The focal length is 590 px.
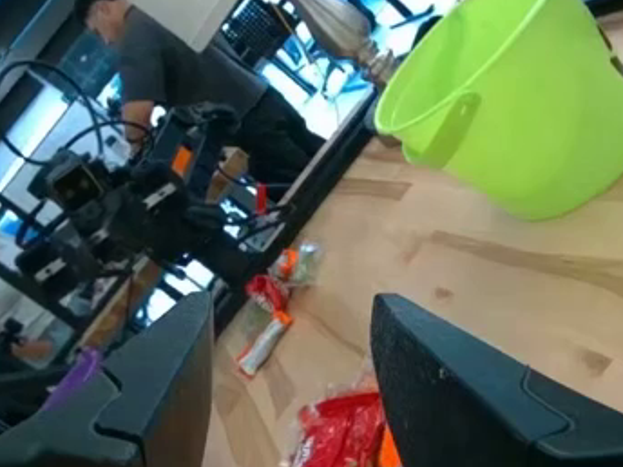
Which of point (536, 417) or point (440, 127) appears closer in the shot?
point (536, 417)

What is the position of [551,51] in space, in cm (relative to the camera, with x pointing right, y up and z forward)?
(12.6, 9.6, 32.2)

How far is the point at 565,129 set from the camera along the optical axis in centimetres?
34.4

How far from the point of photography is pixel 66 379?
2.148ft

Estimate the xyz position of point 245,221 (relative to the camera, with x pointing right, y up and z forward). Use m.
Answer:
(-0.092, 0.016, 0.804)

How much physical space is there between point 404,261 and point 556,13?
0.769 feet

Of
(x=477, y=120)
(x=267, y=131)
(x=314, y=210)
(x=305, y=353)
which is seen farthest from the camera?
(x=267, y=131)

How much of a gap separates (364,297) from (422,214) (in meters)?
0.091

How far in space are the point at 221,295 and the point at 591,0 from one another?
0.527 meters

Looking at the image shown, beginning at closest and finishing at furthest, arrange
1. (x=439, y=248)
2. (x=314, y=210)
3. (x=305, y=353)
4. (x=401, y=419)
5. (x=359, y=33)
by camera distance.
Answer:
(x=401, y=419), (x=439, y=248), (x=305, y=353), (x=359, y=33), (x=314, y=210)

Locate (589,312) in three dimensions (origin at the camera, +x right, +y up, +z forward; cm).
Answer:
(14.2, -4.0, 31.7)

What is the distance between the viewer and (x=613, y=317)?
30.4 centimetres

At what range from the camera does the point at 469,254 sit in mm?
432

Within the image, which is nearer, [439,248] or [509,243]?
[509,243]

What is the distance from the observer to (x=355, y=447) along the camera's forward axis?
35.9 centimetres

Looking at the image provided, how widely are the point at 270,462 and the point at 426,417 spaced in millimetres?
393

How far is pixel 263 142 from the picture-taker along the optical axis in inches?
86.12

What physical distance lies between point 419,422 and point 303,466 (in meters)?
0.309

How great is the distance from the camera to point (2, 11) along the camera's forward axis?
12.995 ft

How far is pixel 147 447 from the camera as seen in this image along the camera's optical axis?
57 millimetres

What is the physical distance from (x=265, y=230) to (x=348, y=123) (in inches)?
7.69

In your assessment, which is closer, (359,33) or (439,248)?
(439,248)

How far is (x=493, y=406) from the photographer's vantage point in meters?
0.070
